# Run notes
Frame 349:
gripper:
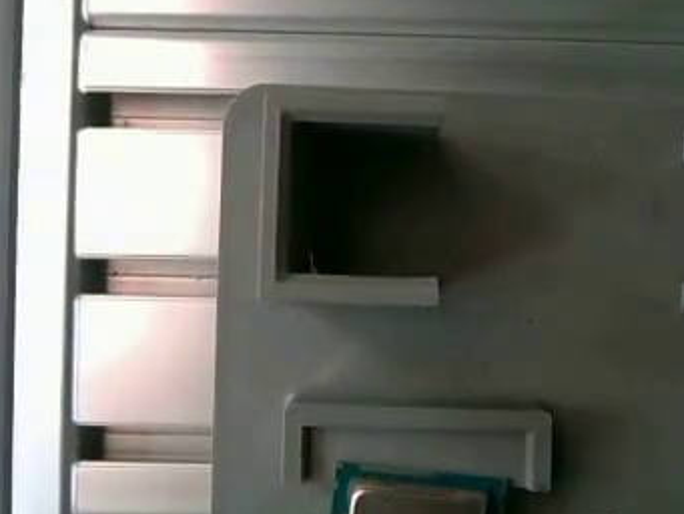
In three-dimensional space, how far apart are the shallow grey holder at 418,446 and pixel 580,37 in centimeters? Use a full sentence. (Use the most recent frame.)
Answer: The actual distance between the shallow grey holder at 418,446 and pixel 580,37 is close to 10.5 cm.
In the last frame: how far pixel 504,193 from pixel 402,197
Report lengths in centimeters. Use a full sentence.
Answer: The direct distance between pixel 504,193 and pixel 402,197 works out to 2.4 cm.
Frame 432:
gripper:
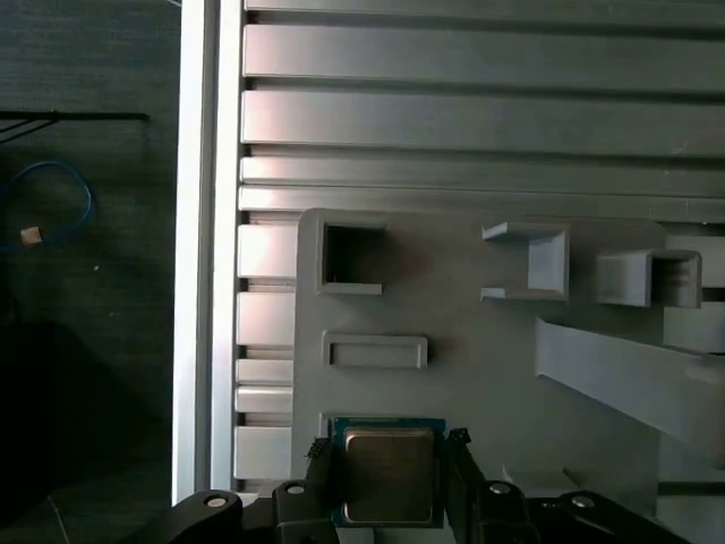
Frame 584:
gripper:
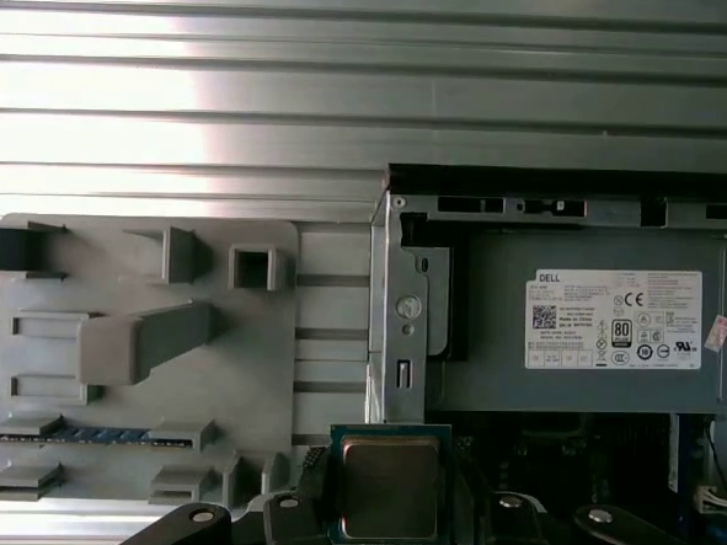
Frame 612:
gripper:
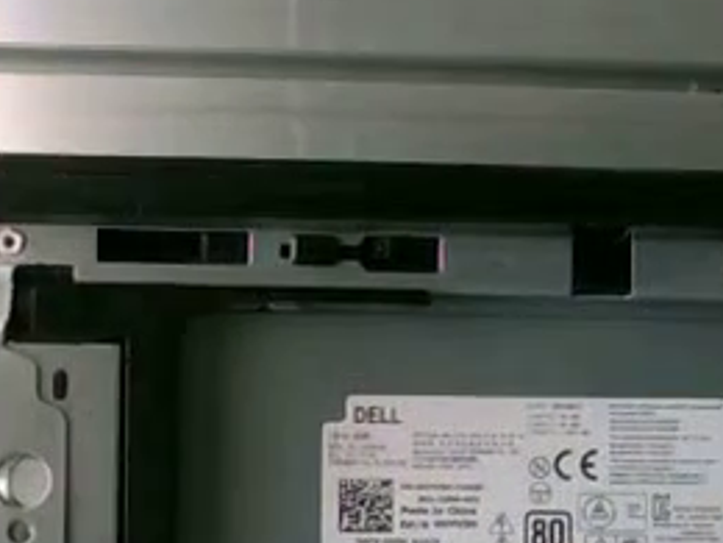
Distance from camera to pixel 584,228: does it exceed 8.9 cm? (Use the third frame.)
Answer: Yes
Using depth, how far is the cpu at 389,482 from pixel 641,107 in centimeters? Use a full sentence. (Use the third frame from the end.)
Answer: The estimated distance from pixel 641,107 to the cpu at 389,482 is 26.5 cm.
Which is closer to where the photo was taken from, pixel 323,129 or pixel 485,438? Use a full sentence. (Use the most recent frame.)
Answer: Of pixel 323,129 and pixel 485,438, nearest the camera position is pixel 485,438.
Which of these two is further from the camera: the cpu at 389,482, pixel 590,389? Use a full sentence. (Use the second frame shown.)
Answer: Of the cpu at 389,482 and pixel 590,389, the one sitting further away is pixel 590,389.
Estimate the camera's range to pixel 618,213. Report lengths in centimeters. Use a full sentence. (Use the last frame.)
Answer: Along the camera's viewing axis, pixel 618,213 is 19.8 cm out.
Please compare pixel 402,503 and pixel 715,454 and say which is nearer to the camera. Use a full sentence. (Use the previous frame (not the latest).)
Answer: The nearer to the camera, of pixel 402,503 and pixel 715,454, is pixel 402,503.
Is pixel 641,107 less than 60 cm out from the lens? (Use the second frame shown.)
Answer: Yes
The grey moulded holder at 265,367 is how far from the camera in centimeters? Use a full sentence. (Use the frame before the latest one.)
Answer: The grey moulded holder at 265,367 appears at a camera distance of 35.7 cm.
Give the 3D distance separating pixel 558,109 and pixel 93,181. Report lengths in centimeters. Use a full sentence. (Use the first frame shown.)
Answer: The Euclidean distance from pixel 558,109 to pixel 93,181 measures 11.2 cm.
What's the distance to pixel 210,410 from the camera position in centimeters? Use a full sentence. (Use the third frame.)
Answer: Pixel 210,410 is at a depth of 35.6 cm.
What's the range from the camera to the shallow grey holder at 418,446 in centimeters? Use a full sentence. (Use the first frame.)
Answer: The estimated depth of the shallow grey holder at 418,446 from the camera is 17.5 cm.
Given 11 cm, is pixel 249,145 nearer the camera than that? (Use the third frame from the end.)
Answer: No
